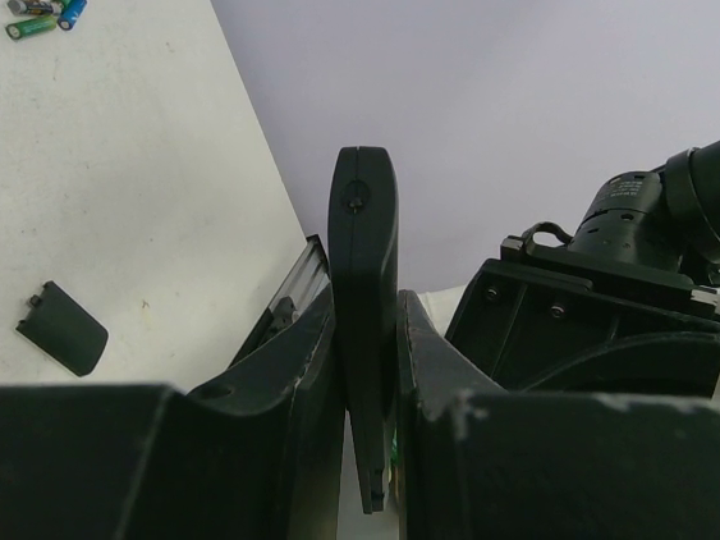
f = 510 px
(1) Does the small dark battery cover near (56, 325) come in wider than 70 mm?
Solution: no
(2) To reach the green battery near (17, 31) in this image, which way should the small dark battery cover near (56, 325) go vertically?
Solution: up
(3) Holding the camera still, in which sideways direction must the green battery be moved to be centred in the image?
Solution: right
